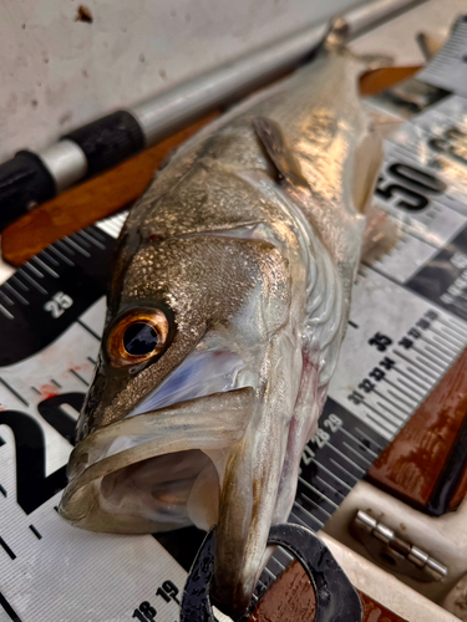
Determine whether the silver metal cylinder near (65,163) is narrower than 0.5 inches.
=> No
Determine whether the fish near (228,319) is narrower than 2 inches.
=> No
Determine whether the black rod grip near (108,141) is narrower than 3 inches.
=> Yes
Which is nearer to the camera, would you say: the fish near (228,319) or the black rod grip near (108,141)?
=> The fish
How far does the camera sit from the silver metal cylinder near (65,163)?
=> 46.3 centimetres
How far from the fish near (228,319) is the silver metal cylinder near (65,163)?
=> 22.5 centimetres
